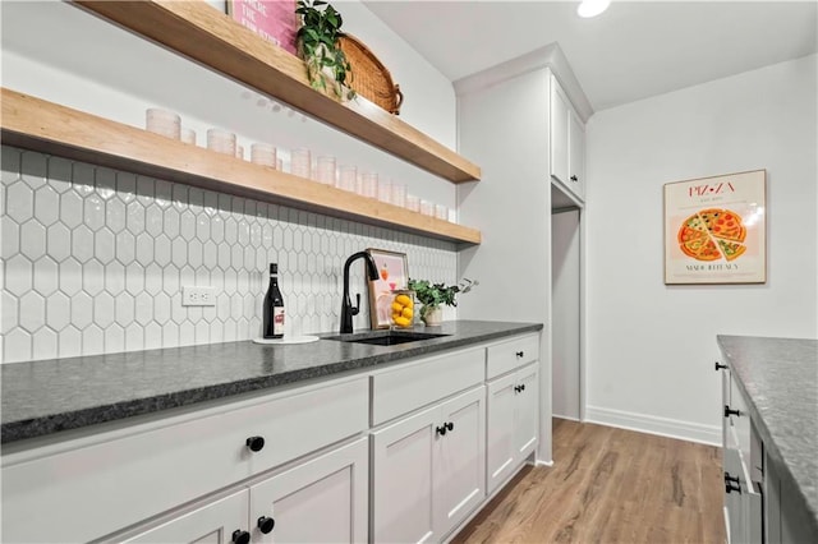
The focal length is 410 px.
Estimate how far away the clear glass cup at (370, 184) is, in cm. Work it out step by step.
Opposite edges: (369, 172), (369, 197)
True size ≈ 12.3 cm
Size in pixels = 197 - 172 = 25 px
Distance = focal length · true size / size in pixels = 410 · 12.3 / 25 = 201.7 cm
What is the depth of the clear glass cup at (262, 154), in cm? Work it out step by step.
Opposite edges: (250, 156), (277, 156)
True size ≈ 10.1 cm
Size in pixels = 277 - 250 = 27 px
Distance = focal length · true size / size in pixels = 410 · 10.1 / 27 = 153.4 cm
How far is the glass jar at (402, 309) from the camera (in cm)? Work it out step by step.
Opposite edges: (402, 290), (402, 328)
True size ≈ 19.9 cm
Size in pixels = 328 - 290 = 38 px
Distance = focal length · true size / size in pixels = 410 · 19.9 / 38 = 214.7 cm
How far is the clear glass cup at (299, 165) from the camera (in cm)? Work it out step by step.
Opposite edges: (301, 149), (301, 177)
True size ≈ 11.7 cm
Size in pixels = 177 - 149 = 28 px
Distance = focal length · true size / size in pixels = 410 · 11.7 / 28 = 171.3 cm
